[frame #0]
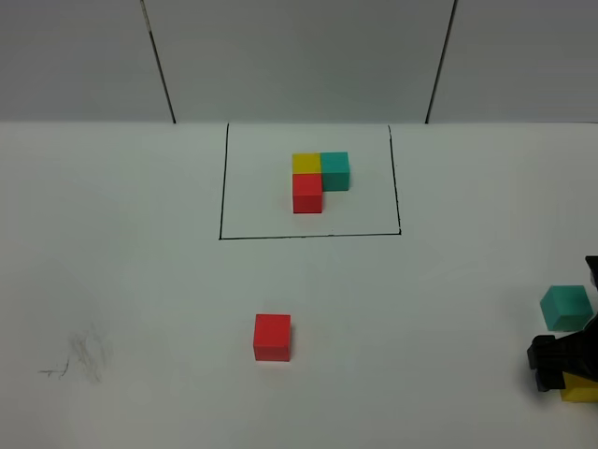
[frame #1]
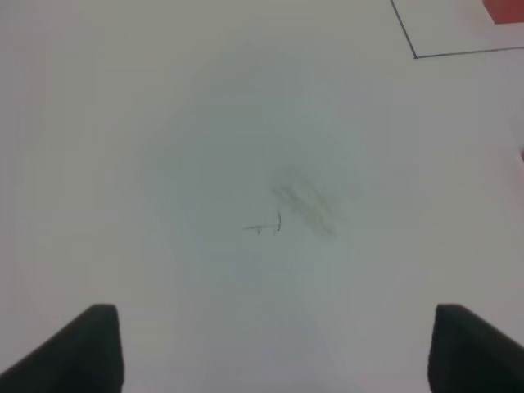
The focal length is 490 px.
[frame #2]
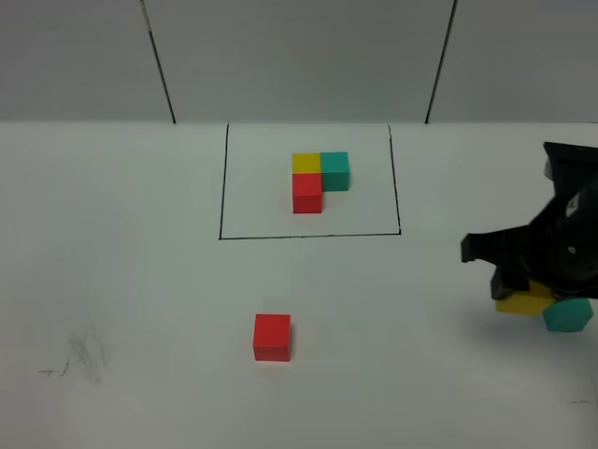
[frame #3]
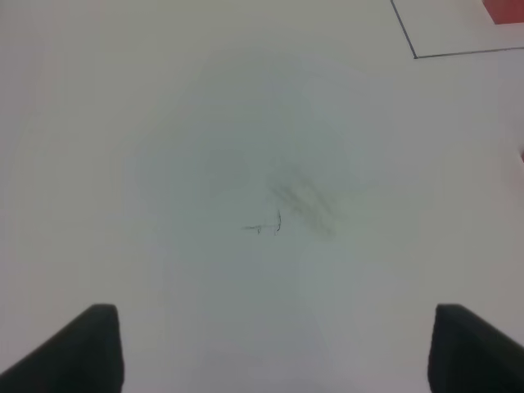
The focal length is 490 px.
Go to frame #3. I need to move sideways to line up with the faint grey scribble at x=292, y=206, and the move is 2.0 cm right.
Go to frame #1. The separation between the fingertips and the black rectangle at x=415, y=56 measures 44.2 cm.
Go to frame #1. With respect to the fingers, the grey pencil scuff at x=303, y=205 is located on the right.
